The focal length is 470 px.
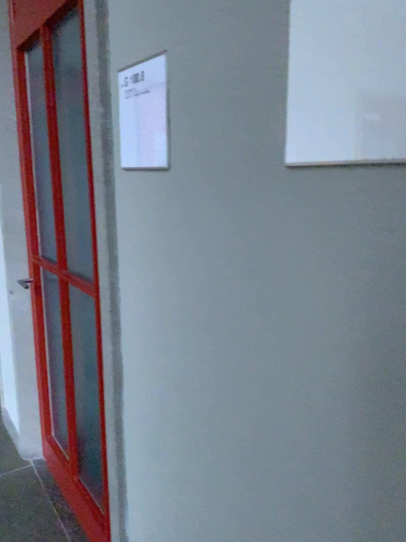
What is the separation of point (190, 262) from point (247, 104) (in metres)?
0.31

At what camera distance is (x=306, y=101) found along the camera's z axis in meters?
0.60

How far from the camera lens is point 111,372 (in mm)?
1231

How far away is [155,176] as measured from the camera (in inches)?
38.0

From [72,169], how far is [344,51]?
6.39ft

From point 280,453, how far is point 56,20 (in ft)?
5.37

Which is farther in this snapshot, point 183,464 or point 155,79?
point 183,464

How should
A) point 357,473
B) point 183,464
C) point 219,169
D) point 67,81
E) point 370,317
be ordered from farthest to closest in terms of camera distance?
point 67,81
point 183,464
point 219,169
point 357,473
point 370,317

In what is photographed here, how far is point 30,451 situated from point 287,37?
8.36 feet

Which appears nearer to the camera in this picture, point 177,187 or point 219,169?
point 219,169

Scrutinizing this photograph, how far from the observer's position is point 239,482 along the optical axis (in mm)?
831

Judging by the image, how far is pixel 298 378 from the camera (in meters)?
0.67

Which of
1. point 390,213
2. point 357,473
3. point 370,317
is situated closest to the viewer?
point 390,213

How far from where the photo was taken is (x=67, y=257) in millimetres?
2019

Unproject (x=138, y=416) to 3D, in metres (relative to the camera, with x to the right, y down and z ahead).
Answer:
(-0.16, 0.36, 1.16)

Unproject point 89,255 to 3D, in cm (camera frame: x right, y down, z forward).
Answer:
(-46, -6, 191)

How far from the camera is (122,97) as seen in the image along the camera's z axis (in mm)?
1052

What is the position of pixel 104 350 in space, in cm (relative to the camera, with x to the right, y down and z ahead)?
(-26, 21, 123)

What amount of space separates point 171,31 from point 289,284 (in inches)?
20.7

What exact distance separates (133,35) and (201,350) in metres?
0.67

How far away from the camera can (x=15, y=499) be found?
2.15m

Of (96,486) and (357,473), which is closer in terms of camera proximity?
(357,473)

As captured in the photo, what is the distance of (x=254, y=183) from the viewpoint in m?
0.70
